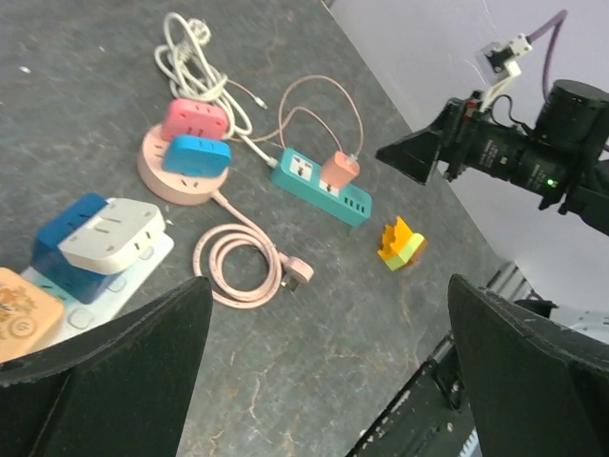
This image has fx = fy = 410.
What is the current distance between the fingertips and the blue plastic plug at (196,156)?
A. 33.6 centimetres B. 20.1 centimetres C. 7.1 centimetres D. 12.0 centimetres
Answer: A.
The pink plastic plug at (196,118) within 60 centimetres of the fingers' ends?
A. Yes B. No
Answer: A.
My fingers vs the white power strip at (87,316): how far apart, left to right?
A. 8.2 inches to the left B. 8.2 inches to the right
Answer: A.
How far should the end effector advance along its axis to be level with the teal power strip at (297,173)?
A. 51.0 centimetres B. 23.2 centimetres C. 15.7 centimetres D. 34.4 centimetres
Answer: D.
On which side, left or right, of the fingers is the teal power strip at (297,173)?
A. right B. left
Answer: B.
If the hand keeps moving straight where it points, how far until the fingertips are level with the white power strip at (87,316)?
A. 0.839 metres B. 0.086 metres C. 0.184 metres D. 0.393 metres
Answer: B.
